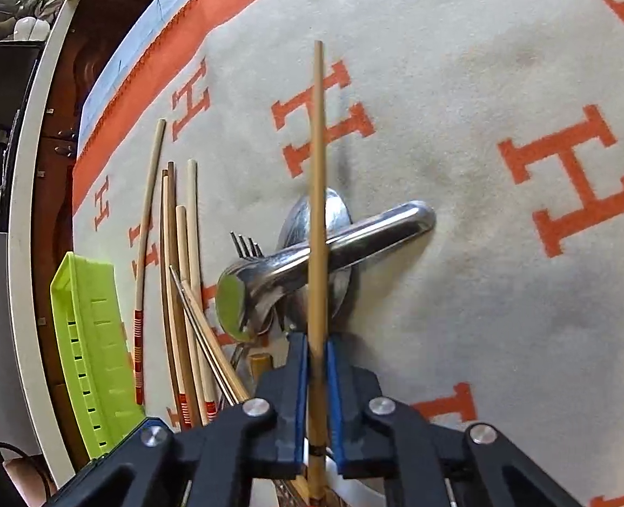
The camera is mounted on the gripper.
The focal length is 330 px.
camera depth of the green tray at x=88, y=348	225 millimeters
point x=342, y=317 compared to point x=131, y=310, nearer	Point x=342, y=317
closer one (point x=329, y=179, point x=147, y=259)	Point x=329, y=179
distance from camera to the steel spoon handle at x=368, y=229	121 millimeters
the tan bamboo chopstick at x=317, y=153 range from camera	130 millimeters
